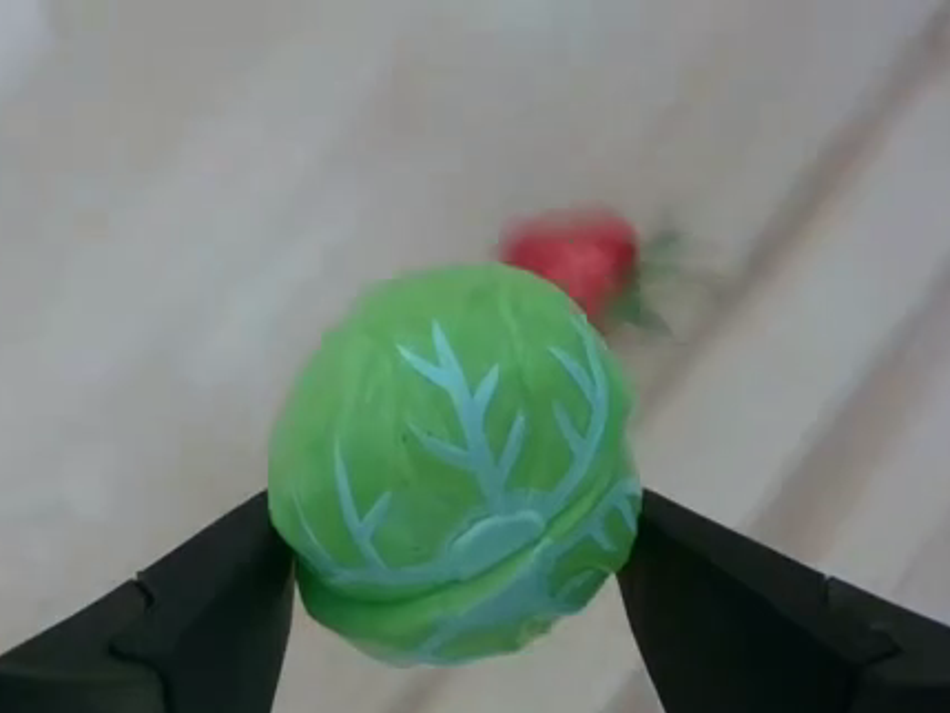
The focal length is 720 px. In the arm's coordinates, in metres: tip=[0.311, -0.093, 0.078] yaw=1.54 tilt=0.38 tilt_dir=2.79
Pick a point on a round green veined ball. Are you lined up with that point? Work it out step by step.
Round green veined ball: at (459, 494)
Going straight down, the gripper lands at: (463, 526)
Gap right in the picture ≈ -0.007 m
Gap up in the picture ≈ 0.009 m
Picture right, in the arm's axes = (cos(yaw), sin(yaw)) = (cos(1.54), sin(1.54)) = (0.031, 1.000)
Picture up, in the arm's axes = (-sin(yaw), cos(yaw)) = (-1.000, 0.031)
Move = gap right * picture right + gap up * picture up = -0.007 * (0.031, 1.000) + 0.009 * (-1.000, 0.031) = (-0.009, -0.007) m
Goal = tip + move = (0.311, -0.093) + (-0.009, -0.007) = (0.302, -0.100) m
Distance to move = sqrt((-0.009)^2 + (-0.007)^2) = 0.011 m
Lined up (within 0.02 m)? 0.011 < 0.02, so yes
